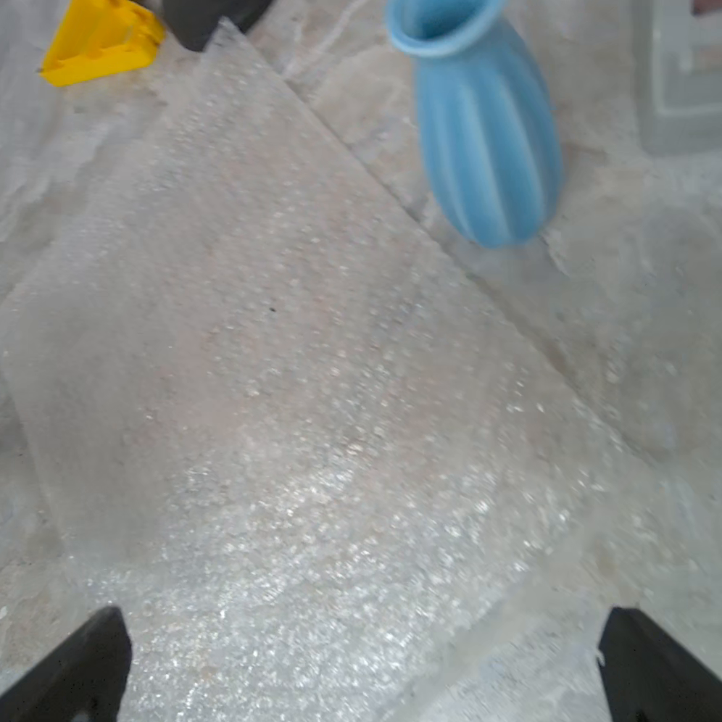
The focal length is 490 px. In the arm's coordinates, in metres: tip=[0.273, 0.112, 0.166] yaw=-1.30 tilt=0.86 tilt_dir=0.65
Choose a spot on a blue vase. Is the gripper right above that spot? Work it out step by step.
Blue vase: pixel (481, 115)
Spot straight below the gripper: (495, 563)
Gap right in the picture ~ 0.019 m (as if seen from straight overhead; perspective puts the point's pixel left of the landing spot)
Gap up in the picture ~ 0.165 m
Picture right, in the arm's axes = (cos(yaw), sin(yaw)) = (cos(-1.30), sin(-1.30)) = (0.267, -0.964)
Picture up, in the arm's axes = (-sin(yaw), cos(yaw)) = (0.964, 0.267)
Move = gap right * picture right + gap up * picture up = 0.019 * (0.267, -0.964) + 0.165 * (0.964, 0.267) = (0.164, 0.026) m
Target = tip + move = (0.273, 0.112) + (0.164, 0.026) = (0.437, 0.138) m
Distance to move = sqrt(0.164**2 + 0.026**2) = 0.166 m
Lined up (within 0.02 m)? 0.166 >= 0.02, so no
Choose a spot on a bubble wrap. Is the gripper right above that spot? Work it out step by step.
Bubble wrap: pixel (278, 380)
Spot straight below the gripper: (495, 563)
Gap right in the picture ~ -0.124 m
Gap up in the picture ~ 0.092 m
Picture right, in the arm's axes = (cos(yaw), sin(yaw)) = (cos(-1.30), sin(-1.30)) = (0.267, -0.964)
Picture up, in the arm's axes = (-sin(yaw), cos(yaw)) = (0.964, 0.267)
Move = gap right * picture right + gap up * picture up = -0.124 * (0.267, -0.964) + 0.092 * (0.964, 0.267) = (0.056, 0.144) m
Target = tip + move = (0.273, 0.112) + (0.056, 0.144) = (0.329, 0.256) m
Distance to move = sqrt(0.056**2 + 0.144**2) = 0.155 m
Lined up (within 0.02 m)? 0.155 >= 0.02, so no
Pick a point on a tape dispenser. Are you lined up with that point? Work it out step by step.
Tape dispenser: pixel (715, 26)
Spot straight below the gripper: (495, 563)
Gap right in the picture ~ 0.116 m
Gap up in the picture ~ 0.213 m
Picture right, in the arm's axes = (cos(yaw), sin(yaw)) = (cos(-1.30), sin(-1.30)) = (0.267, -0.964)
Picture up, in the arm's axes = (-sin(yaw), cos(yaw)) = (0.964, 0.267)
Move = gap right * picture right + gap up * picture up = 0.116 * (0.267, -0.964) + 0.213 * (0.964, 0.267) = (0.236, -0.055) m
Target = tip + move = (0.273, 0.112) + (0.236, -0.055) = (0.509, 0.057) m
Distance to move = sqrt(0.236**2 + (-0.055)**2) = 0.242 m
Lined up (within 0.02 m)? 0.242 >= 0.02, so no
